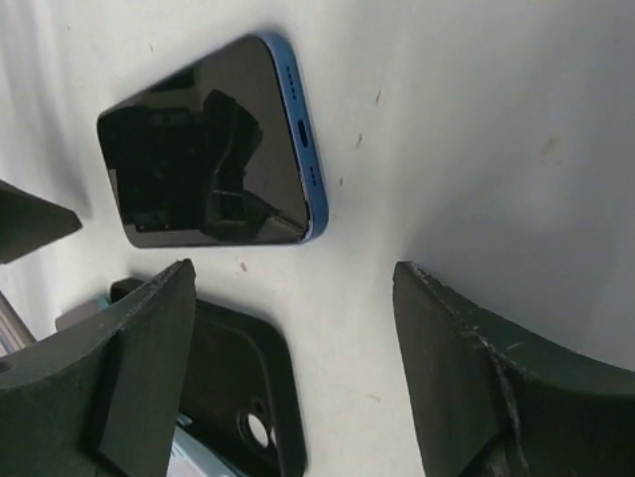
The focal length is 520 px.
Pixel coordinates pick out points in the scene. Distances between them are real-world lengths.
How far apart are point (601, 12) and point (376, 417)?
0.14 m

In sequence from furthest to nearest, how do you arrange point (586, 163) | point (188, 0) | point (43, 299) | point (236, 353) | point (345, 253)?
1. point (43, 299)
2. point (236, 353)
3. point (188, 0)
4. point (345, 253)
5. point (586, 163)

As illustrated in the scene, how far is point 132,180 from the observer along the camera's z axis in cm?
25.2

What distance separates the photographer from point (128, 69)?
0.24 metres

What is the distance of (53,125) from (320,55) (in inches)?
10.26

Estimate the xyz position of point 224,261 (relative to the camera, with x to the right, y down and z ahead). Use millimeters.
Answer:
(-41, 10, 227)

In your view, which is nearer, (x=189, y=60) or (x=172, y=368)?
(x=172, y=368)

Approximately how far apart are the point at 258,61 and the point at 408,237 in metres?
0.07

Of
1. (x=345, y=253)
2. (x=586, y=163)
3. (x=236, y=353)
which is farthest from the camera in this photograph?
(x=236, y=353)

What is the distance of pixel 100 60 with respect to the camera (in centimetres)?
26.5

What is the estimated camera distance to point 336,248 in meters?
0.17

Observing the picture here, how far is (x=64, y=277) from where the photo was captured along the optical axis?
1.355 ft

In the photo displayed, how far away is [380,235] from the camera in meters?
0.16

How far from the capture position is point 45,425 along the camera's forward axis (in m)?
0.06

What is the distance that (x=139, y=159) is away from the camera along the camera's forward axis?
0.794 feet

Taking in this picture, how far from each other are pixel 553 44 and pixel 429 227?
55mm

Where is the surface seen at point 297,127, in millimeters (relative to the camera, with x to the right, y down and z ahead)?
(-6, -35, 164)

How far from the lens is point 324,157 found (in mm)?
165

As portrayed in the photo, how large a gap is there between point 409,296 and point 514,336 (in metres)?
0.04

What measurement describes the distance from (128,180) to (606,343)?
216mm

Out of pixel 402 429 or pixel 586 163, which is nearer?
pixel 586 163

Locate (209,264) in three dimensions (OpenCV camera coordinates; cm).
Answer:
(-4.9, 1.2, 23.7)
